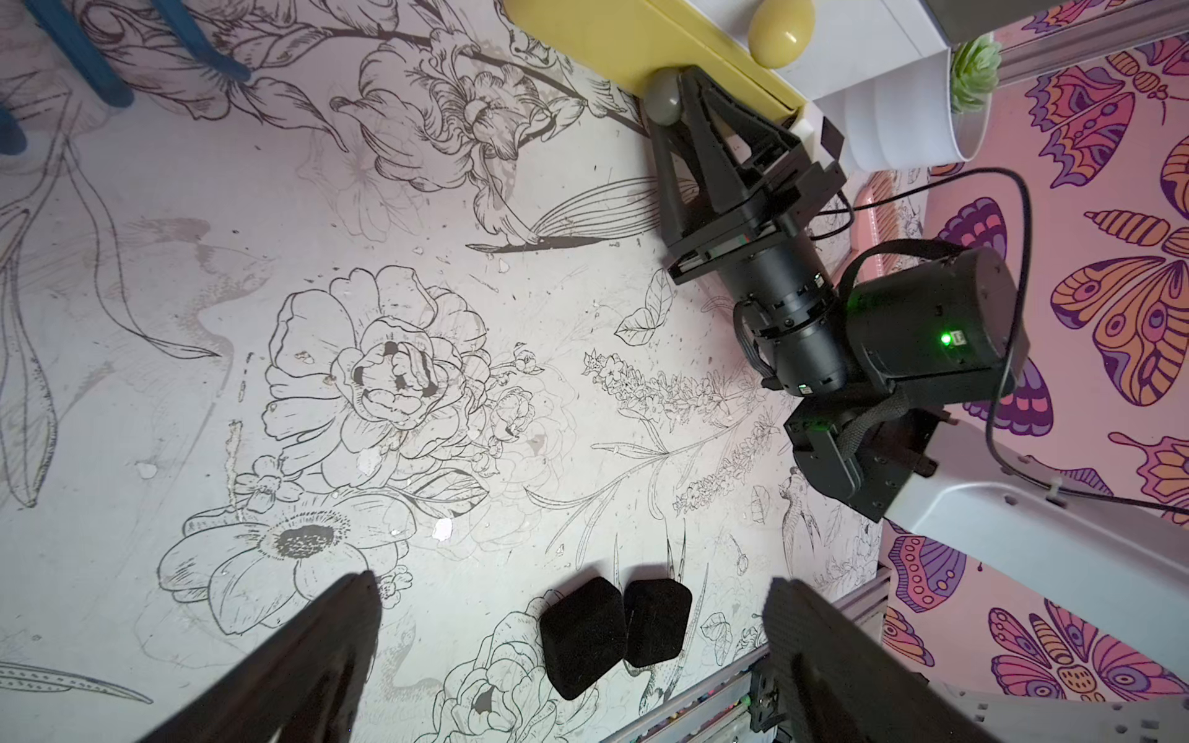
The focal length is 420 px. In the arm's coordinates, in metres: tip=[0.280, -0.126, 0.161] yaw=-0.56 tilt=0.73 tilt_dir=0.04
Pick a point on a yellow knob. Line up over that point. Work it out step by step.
Yellow knob: pixel (790, 39)
Where the gripper would land: (401, 447)
Gap right in the picture: about 0.147 m
Gap up in the picture: about 0.181 m
Picture right, in the arm's axes = (cos(yaw), sin(yaw)) = (cos(-0.56), sin(-0.56)) = (0.847, -0.531)
Picture up, in the arm's axes = (-sin(yaw), cos(yaw)) = (0.531, 0.847)
Move = gap right * picture right + gap up * picture up = 0.147 * (0.847, -0.531) + 0.181 * (0.531, 0.847) = (0.221, 0.075) m
Goal = tip + move = (0.280, -0.126) + (0.221, 0.075) = (0.501, -0.051) m
Distance to move = sqrt(0.221^2 + 0.075^2) = 0.233 m
Already lined up (within 0.02 m)? 0.233 >= 0.02, so no
